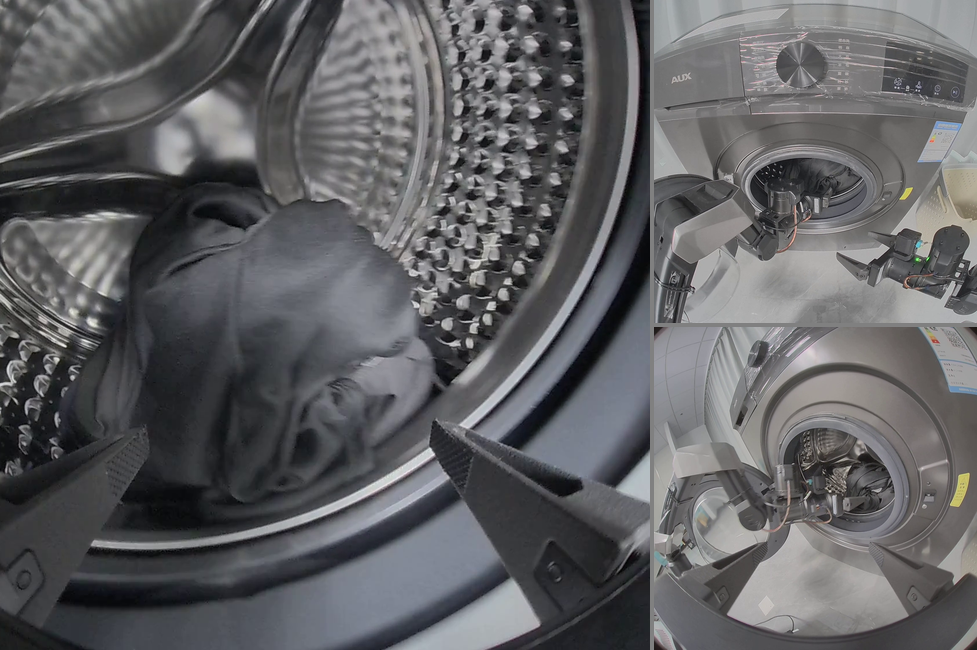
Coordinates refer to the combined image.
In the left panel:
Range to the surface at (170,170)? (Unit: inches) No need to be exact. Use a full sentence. Relative to the camera, the surface at (170,170) sits at a depth of 7 inches.
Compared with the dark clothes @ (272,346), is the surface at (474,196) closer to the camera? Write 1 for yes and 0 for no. 0
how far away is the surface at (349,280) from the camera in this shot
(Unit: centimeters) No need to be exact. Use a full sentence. The range from the camera to the surface at (349,280) is 12 centimeters.
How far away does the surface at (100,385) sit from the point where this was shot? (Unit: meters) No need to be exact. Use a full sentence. The camera sees the surface at (100,385) at a depth of 0.15 meters.
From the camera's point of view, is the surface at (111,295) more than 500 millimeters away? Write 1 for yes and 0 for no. 0
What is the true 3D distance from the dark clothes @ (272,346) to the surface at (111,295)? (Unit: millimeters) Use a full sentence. The dark clothes @ (272,346) and the surface at (111,295) sit about 236 millimeters from each other.
